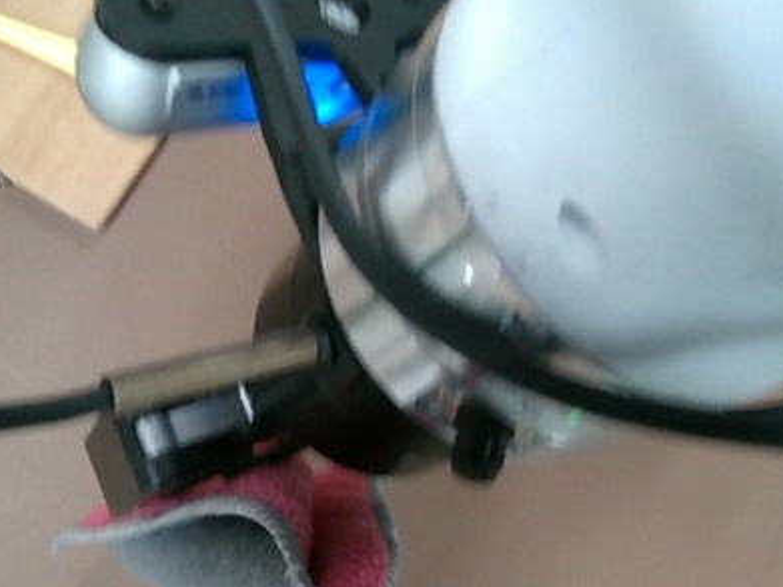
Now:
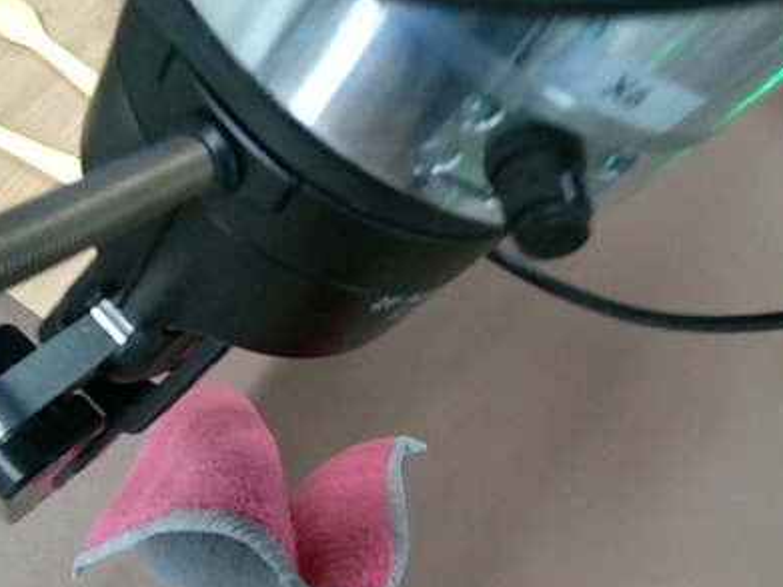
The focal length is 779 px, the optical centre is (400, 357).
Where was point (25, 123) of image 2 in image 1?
[16, 6]
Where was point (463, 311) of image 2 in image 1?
hidden
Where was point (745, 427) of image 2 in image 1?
hidden
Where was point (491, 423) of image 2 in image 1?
hidden
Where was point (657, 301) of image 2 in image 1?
hidden
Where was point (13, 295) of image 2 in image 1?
[28, 186]
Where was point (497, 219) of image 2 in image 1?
moved
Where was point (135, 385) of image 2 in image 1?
moved
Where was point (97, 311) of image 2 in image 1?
moved
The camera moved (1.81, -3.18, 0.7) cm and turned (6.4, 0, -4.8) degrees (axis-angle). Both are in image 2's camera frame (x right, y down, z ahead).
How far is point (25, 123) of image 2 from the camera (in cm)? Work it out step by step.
Same point in image 1: (16, 6)
Lens distortion: small
Corrected for the turn = (16, 6) rotated by (-6.4, 0, 4.8) degrees = (59, 77)
Disparity in y = 77 - 123 = -46 px
Pixels from centre = 77 - 357 = -280 px
Depth = (focal length * move down - pixels from centre * move ahead) / disparity = (779 * (-3.18) - (-280) * 0.7) / (-46) = (-2477.22 - (-196)) / (-46) = -2281.22 / (-46) = 49.6 cm
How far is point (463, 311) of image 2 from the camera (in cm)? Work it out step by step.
Same point in image 1: hidden, so can't triangulate
Depth ≈ 58.5 cm
